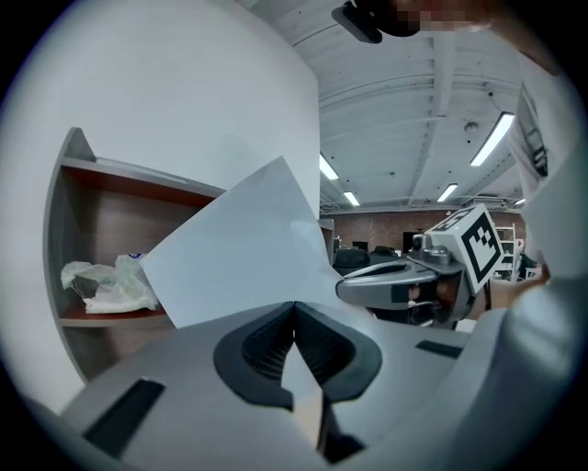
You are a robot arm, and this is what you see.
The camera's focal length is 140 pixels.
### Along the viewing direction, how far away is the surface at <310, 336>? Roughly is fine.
approx. 3 inches

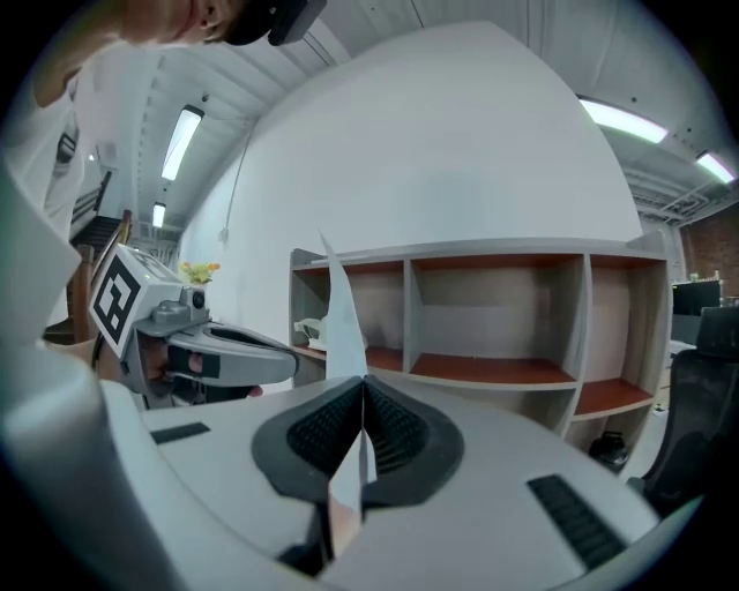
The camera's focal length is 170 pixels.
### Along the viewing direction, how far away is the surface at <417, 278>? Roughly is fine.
approx. 14 inches

